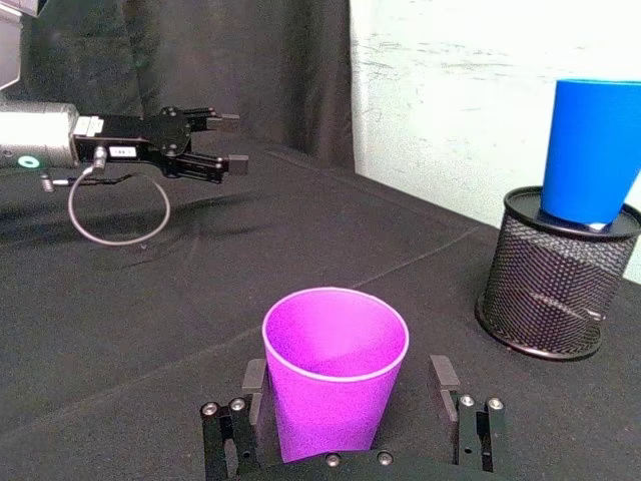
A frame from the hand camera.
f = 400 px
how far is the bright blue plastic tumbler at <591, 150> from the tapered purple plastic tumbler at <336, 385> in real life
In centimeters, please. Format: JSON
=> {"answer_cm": 19.9}
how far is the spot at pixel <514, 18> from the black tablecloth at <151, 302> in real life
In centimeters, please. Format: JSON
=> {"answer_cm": 70.1}
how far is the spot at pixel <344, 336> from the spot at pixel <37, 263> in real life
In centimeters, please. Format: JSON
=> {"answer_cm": 33.3}
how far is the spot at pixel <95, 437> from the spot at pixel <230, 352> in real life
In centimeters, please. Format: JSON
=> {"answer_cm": 9.2}
